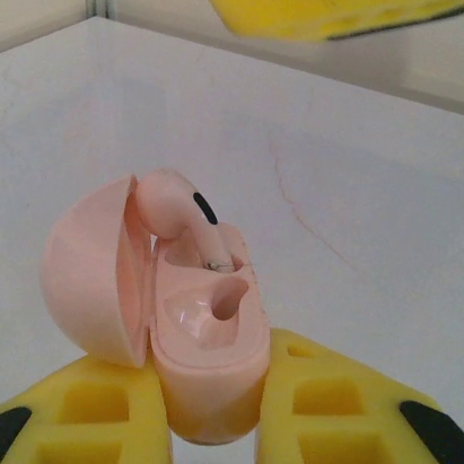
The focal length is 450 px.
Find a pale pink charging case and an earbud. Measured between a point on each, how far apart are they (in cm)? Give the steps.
Pale pink charging case: at (113, 294), depth ≈ 6.4 cm
Earbud: at (171, 207), depth ≈ 8.9 cm
Difference in the image plane ≈ 1.3 cm
Depth difference = 8.9 - 6.4 = 2.5 cm
Straight-line distance = √(difference in the image plane² + depth difference²) = √(1.3² + 2.5²) = 2.8 cm
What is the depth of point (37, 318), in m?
0.269
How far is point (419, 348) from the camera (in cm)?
27.3
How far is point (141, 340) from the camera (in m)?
0.073
